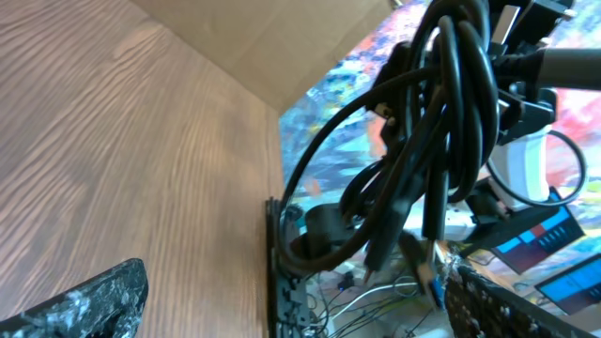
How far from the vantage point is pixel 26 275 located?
0.955ft

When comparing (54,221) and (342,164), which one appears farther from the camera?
(342,164)

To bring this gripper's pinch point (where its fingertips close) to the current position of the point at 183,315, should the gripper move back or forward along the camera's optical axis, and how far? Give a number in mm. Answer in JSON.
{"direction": "forward", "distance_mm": 282}

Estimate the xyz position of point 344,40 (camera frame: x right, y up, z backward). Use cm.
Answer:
(11.8, 35.7, -84.5)

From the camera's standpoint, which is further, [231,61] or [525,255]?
[525,255]

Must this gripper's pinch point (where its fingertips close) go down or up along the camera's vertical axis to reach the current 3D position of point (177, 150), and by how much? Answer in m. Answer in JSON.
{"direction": "up", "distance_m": 0.067}

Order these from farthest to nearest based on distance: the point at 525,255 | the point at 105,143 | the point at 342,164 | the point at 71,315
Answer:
the point at 525,255 → the point at 342,164 → the point at 105,143 → the point at 71,315

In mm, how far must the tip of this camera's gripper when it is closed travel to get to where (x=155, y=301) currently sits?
342

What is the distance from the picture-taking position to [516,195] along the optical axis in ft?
1.405

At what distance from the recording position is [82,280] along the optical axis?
0.322 m

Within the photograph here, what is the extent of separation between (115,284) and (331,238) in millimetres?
376

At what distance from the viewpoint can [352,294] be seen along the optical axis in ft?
5.912

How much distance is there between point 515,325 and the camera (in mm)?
67

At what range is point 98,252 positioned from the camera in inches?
13.73

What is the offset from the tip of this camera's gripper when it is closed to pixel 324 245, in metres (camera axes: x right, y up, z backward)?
(0.034, -0.074, -0.340)

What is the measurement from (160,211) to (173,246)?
5.6cm

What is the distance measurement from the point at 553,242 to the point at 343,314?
1.136 metres

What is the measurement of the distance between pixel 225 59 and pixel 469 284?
86.8 centimetres

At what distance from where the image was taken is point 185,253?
1.419ft

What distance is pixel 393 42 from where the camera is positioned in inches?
34.54

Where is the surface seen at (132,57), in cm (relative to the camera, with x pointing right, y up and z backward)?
(-33.5, 22.2, -60.3)

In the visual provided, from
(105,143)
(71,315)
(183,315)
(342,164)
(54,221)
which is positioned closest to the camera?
(71,315)

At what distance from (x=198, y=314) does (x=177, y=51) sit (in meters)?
0.614

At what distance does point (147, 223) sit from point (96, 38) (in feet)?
1.257

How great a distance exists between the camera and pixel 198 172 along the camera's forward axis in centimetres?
54.8

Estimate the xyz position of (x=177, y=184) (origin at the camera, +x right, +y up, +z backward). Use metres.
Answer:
(-0.202, -0.024, -0.495)
